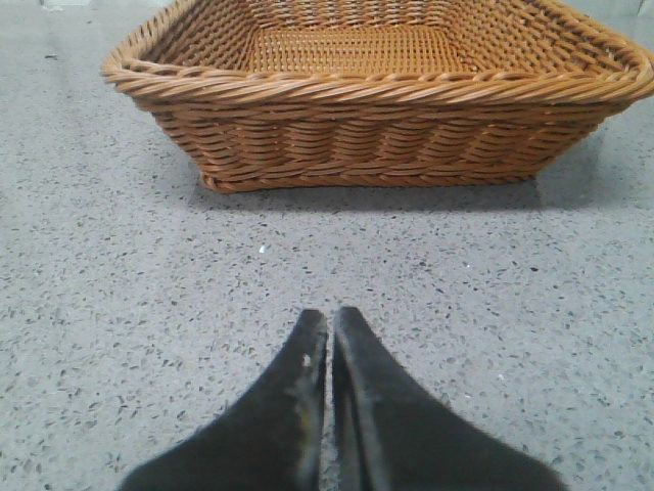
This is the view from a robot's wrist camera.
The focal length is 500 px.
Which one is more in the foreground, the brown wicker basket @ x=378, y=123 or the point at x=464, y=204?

brown wicker basket @ x=378, y=123

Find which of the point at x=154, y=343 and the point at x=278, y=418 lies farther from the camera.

point at x=154, y=343

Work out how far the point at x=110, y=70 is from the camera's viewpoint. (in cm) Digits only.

20.3

